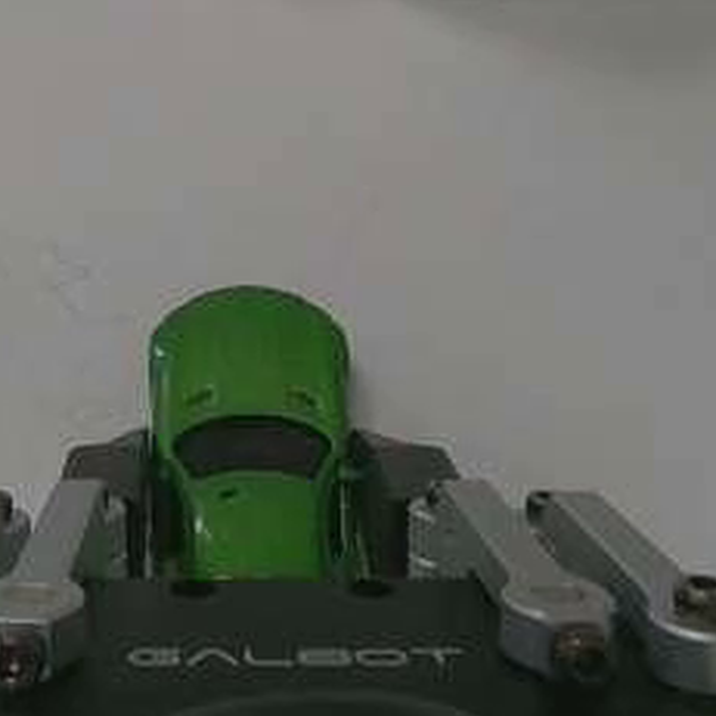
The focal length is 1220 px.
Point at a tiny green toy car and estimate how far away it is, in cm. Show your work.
Location: (252, 432)
Edge pixels: (152, 439), (347, 429)
Apparent span = sqrt((347 - 152)**2 + (439 - 429)**2) = 195 px
Physical span ~ 3.3 cm
Distance from the camera = focal length * physical span / apparent span = 1220 * 3.3 / 195 = 20.6 cm
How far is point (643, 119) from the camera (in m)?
0.27
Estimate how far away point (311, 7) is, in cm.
29.2
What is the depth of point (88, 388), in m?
0.24
